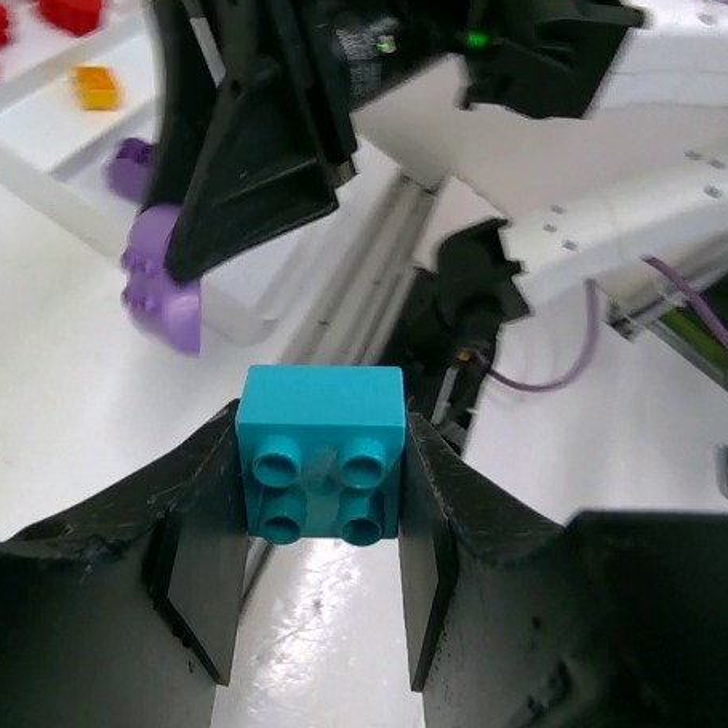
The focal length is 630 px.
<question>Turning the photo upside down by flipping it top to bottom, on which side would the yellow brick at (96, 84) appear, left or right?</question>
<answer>left</answer>
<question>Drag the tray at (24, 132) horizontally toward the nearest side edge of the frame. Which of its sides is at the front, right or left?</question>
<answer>left</answer>
